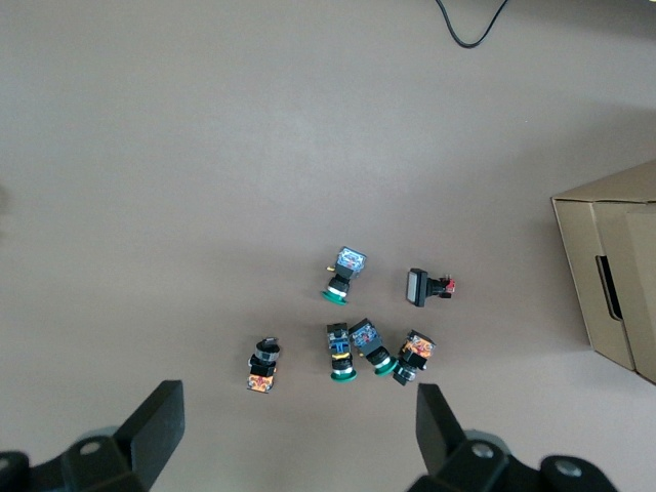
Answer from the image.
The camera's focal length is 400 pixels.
* **cardboard box pixel:** (615, 278)
